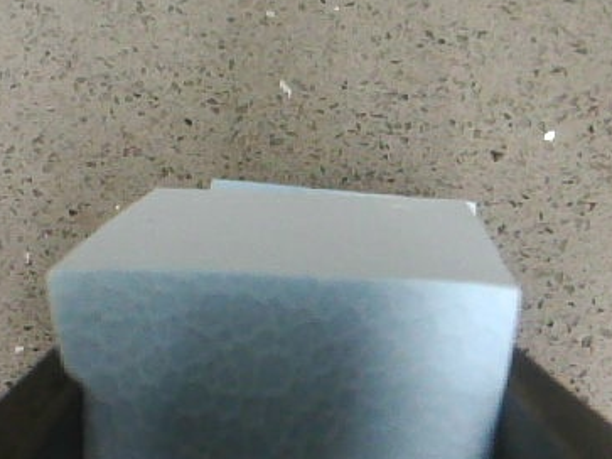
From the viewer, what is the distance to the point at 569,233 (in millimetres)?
232

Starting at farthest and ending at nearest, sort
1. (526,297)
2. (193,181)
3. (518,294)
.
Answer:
(193,181), (526,297), (518,294)

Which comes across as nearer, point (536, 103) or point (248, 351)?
point (248, 351)

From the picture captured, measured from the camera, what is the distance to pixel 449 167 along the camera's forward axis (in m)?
0.241

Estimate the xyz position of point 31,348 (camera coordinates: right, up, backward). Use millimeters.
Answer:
(-84, -36, -253)

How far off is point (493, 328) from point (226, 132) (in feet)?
0.551

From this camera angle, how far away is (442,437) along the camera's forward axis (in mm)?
101

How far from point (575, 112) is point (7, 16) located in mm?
184

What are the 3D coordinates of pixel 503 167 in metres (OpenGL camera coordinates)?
(0.056, 0.018, -0.238)

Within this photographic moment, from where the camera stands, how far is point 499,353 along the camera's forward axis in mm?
99

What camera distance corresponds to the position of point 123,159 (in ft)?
0.847

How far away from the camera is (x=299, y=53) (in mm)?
254

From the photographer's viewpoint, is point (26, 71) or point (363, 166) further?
point (26, 71)

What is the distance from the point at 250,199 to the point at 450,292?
1.99 inches

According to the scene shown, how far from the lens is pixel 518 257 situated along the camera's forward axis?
234 millimetres

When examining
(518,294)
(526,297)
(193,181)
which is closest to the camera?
(518,294)

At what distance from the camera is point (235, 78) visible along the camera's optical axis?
0.256 metres

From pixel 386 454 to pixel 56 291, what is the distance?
0.144 ft

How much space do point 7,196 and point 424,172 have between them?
0.132 meters

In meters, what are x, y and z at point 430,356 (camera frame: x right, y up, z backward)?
(0.015, -0.015, -0.098)

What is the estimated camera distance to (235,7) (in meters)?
0.260

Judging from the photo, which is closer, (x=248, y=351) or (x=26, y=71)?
(x=248, y=351)
